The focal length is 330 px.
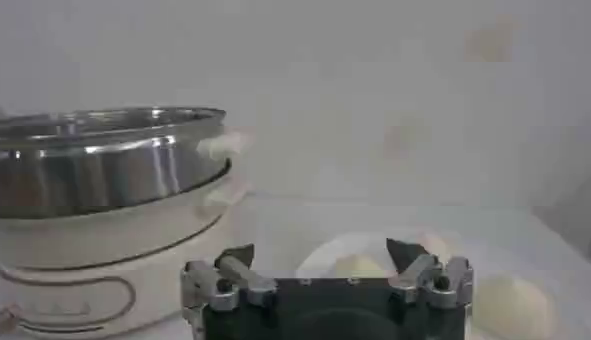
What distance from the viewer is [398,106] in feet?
2.099

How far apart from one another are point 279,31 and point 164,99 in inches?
12.32

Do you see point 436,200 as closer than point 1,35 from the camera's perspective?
Yes

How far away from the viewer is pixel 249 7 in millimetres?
656

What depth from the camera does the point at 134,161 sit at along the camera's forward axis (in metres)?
0.313

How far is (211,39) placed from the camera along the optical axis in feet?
2.278

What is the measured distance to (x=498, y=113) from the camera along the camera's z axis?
0.603 metres

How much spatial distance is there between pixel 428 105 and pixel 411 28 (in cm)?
14.7

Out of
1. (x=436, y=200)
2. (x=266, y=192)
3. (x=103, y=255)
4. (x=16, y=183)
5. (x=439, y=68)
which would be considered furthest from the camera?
(x=266, y=192)

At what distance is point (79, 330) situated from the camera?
1.141 ft

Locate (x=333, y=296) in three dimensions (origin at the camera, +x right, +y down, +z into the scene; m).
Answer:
(0.014, 0.047, 0.121)

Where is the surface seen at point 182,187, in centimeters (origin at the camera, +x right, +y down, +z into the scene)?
(-11.9, 1.8, 34.7)

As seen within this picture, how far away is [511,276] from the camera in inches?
15.98

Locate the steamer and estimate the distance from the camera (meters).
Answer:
(93, 183), 0.301 meters

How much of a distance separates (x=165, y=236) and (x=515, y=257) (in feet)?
1.524

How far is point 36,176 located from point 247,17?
0.505 meters

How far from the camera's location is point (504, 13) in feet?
1.820

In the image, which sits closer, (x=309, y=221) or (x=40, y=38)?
(x=309, y=221)
